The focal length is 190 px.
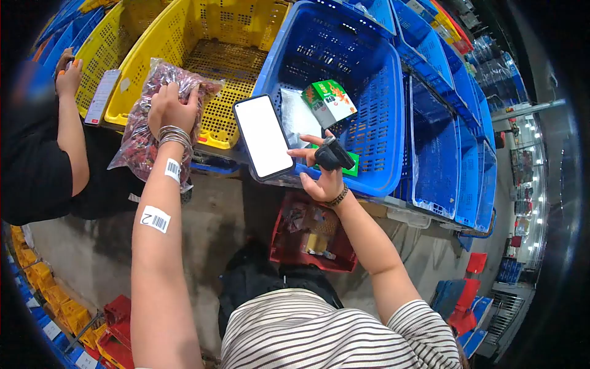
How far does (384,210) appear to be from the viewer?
160.4cm

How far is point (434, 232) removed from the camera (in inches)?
67.96

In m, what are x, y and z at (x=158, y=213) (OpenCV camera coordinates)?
(-0.164, 0.040, 0.199)

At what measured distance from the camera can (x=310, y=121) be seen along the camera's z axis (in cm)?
63.2

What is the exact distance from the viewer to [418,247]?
5.594 feet

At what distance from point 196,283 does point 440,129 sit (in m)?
1.85

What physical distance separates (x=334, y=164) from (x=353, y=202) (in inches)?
3.92

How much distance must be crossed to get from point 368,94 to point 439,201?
0.62 metres

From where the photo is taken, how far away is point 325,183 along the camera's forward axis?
12.49 inches

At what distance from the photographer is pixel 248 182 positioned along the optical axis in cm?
120.4

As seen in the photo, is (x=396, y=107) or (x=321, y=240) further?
(x=321, y=240)

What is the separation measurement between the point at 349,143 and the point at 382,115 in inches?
7.84

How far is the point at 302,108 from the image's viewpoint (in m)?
0.64

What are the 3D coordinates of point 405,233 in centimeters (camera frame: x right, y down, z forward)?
(121.7, 53.6, 163.4)

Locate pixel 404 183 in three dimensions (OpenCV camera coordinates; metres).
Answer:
(0.398, 0.004, 0.557)

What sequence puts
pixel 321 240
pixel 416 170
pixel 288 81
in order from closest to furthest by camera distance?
1. pixel 288 81
2. pixel 416 170
3. pixel 321 240

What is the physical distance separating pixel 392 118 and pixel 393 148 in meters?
0.11

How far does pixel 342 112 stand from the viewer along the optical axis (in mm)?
630

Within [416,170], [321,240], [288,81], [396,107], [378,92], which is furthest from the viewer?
[321,240]

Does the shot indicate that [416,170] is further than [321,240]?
No

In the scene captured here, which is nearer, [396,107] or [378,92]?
[396,107]

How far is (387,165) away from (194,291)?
1403 millimetres

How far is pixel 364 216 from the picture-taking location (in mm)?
344
